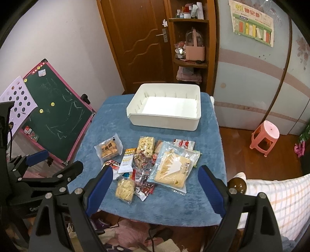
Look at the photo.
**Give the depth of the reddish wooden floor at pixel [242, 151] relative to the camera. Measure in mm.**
1043 mm

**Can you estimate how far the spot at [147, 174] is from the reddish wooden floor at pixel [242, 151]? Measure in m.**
1.187 m

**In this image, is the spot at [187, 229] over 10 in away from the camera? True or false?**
true

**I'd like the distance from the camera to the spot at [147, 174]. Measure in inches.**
14.9 in

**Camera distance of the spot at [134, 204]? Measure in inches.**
13.5 in

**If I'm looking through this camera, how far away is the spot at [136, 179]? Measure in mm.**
381 mm

